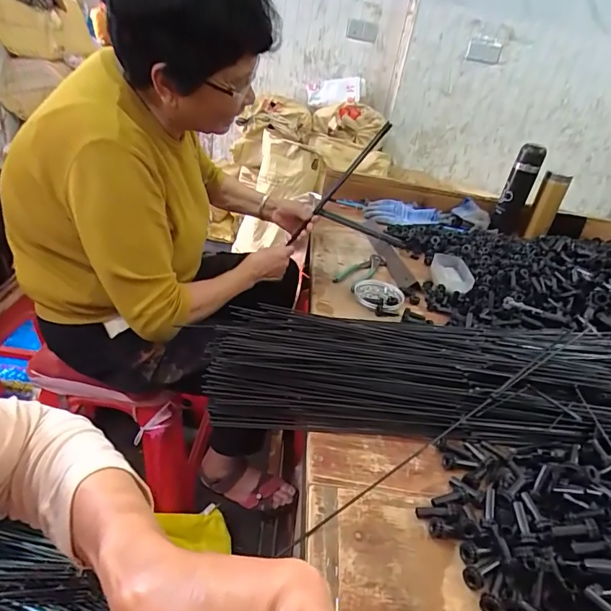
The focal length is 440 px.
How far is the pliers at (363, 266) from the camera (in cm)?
87.1
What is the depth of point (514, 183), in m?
1.106
